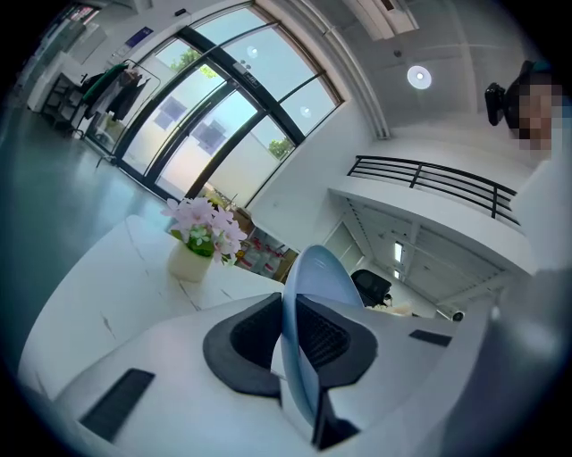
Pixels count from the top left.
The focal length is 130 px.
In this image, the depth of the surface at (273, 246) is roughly 247 cm.
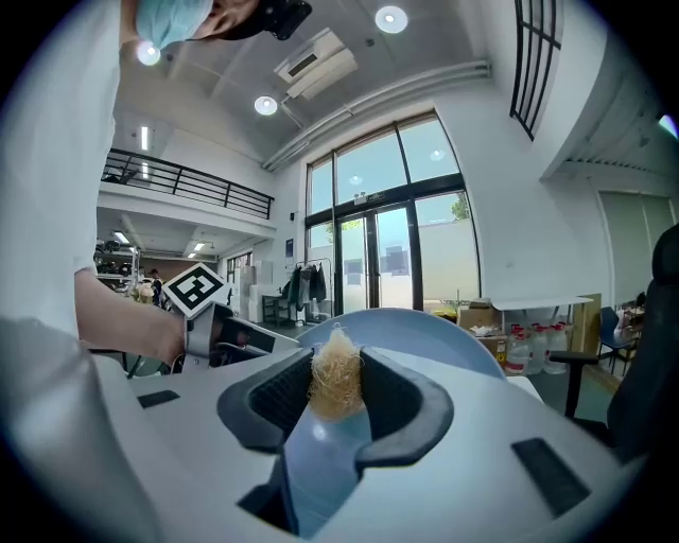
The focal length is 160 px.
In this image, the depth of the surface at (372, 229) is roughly 289 cm.
